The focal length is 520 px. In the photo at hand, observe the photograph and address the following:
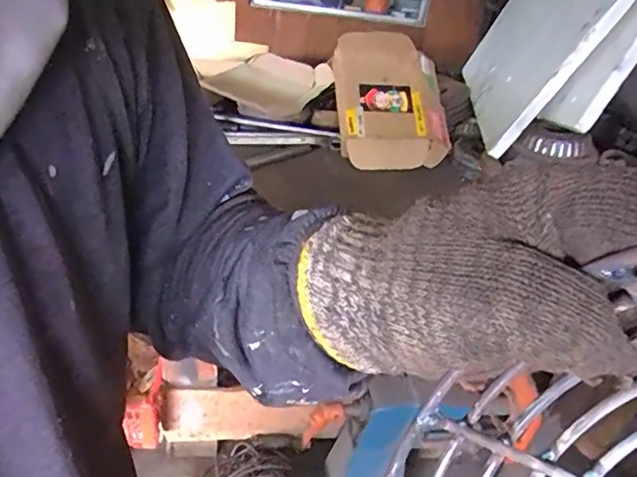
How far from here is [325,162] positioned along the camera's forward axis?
4.008 feet

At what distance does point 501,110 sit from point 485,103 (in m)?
0.104

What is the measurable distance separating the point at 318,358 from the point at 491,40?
1202mm

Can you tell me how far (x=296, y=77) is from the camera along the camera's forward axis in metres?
1.393

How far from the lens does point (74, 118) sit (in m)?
0.193

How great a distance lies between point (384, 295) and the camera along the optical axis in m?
0.184

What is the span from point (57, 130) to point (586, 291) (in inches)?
7.40

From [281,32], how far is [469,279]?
180.2 cm

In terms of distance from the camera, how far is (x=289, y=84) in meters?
1.386

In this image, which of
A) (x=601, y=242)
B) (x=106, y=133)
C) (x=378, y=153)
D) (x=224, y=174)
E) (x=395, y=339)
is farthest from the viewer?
(x=378, y=153)

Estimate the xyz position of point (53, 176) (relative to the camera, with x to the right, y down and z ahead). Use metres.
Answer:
(-0.096, -0.022, 0.187)

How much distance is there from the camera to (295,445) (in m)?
1.297

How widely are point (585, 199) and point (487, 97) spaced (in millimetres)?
1043

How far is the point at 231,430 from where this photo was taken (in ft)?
4.123

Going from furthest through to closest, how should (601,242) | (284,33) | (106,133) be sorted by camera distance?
(284,33)
(106,133)
(601,242)

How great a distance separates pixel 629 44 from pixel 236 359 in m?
0.715

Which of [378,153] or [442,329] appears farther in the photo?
[378,153]

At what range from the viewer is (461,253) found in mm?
168

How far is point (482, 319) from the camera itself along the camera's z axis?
0.522 ft

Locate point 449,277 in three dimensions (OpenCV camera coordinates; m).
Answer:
(0.043, 0.013, 0.168)

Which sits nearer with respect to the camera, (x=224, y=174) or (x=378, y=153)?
(x=224, y=174)

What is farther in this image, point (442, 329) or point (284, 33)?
point (284, 33)

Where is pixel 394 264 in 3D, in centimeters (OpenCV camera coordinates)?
(2.7, 0.9, 18.5)
